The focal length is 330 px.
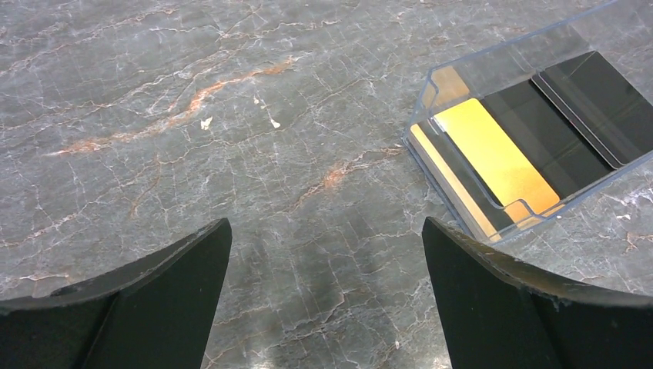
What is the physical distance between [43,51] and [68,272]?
0.587ft

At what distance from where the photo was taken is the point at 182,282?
10.0 centimetres

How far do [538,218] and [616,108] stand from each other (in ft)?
0.392

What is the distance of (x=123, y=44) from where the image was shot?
0.258 meters

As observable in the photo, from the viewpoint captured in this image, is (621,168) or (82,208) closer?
(82,208)

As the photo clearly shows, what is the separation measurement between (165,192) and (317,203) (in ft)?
0.316

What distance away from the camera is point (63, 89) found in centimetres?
23.8

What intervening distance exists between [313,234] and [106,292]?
0.452 ft

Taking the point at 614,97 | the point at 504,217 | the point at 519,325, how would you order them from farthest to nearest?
the point at 614,97 → the point at 504,217 → the point at 519,325

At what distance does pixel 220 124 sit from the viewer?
23.2 centimetres

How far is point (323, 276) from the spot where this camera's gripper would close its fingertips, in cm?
5.5

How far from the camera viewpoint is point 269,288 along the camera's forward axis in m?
0.188

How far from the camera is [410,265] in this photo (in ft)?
0.648

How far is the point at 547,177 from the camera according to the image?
0.212 metres

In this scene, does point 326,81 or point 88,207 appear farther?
point 326,81

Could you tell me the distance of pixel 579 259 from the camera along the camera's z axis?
20.3 cm

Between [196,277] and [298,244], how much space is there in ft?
0.306

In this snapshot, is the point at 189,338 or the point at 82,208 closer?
the point at 189,338

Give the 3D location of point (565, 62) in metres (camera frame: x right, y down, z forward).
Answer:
(0.183, -0.097, 0.259)

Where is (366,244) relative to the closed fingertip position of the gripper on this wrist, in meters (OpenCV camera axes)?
(0.023, 0.017, 0.052)

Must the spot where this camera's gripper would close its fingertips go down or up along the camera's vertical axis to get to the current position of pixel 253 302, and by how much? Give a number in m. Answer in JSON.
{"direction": "down", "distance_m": 0.047}

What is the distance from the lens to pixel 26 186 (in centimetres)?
20.7

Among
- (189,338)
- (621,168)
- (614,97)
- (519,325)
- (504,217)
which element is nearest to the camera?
(519,325)

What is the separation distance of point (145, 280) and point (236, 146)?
154 millimetres

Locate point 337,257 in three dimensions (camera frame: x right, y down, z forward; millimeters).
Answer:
(3, 42, 198)

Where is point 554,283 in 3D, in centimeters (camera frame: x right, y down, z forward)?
(5.4, 2.4, 8.0)

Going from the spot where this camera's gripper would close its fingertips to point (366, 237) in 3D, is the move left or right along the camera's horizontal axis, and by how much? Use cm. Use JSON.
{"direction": "right", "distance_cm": 2.3}
